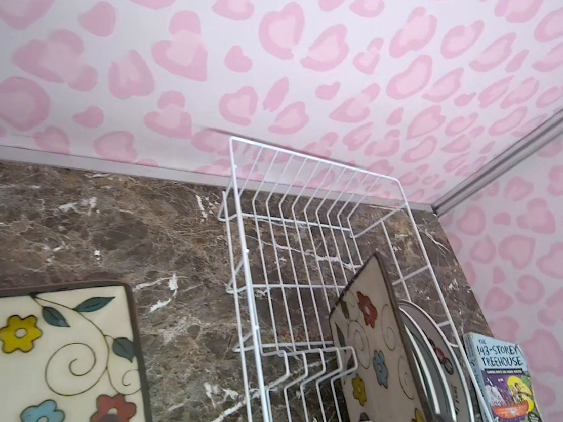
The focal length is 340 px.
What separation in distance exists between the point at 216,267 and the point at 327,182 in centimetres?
31.6

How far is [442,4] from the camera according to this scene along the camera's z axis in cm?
46.1

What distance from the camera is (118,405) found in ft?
1.034

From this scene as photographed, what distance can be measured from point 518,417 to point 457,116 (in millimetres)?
523

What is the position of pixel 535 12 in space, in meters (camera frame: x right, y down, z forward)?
(0.356, -0.257, 0.512)

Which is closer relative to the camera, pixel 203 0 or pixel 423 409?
pixel 423 409

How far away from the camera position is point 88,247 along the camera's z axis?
1.330 ft

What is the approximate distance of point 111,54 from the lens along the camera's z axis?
39.1cm

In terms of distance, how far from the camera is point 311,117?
0.552m

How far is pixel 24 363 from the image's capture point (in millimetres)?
299

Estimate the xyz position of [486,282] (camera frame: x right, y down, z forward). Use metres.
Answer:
(0.498, 0.167, 0.832)

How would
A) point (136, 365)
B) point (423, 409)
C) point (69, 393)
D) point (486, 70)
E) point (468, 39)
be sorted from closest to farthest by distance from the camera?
point (423, 409), point (69, 393), point (136, 365), point (468, 39), point (486, 70)

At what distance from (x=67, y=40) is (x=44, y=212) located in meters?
0.183

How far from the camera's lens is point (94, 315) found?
34.9cm

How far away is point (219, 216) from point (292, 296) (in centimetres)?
16.2

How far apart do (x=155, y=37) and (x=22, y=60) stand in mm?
140

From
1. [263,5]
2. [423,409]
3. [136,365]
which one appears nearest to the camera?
[423,409]

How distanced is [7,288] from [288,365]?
34.0 centimetres

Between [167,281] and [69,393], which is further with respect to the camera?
[167,281]

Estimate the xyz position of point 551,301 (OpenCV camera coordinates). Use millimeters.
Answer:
(571, 183, 725)

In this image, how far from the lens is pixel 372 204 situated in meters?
0.763

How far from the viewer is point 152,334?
38.9 centimetres

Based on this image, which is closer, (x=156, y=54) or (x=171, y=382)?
(x=171, y=382)
